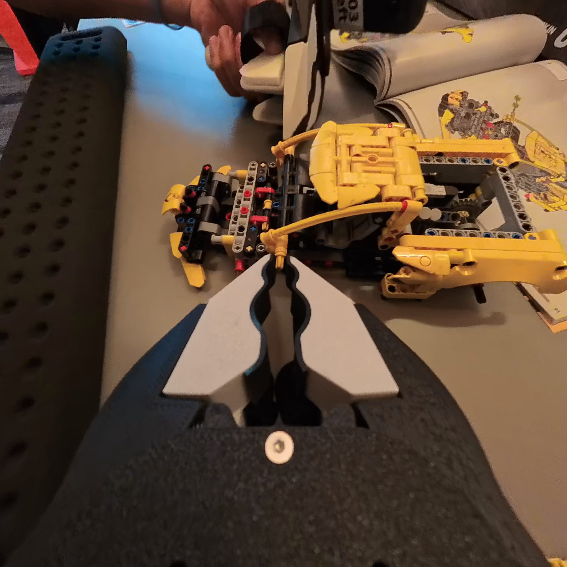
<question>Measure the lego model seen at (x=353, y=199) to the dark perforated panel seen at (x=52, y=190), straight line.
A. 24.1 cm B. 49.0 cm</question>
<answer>A</answer>
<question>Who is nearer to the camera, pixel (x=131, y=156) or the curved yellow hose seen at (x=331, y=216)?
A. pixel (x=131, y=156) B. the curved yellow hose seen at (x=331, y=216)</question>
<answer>B</answer>
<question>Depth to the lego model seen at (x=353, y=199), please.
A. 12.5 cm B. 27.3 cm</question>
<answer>A</answer>
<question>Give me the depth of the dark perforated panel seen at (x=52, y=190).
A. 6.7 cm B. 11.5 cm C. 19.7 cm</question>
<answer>C</answer>
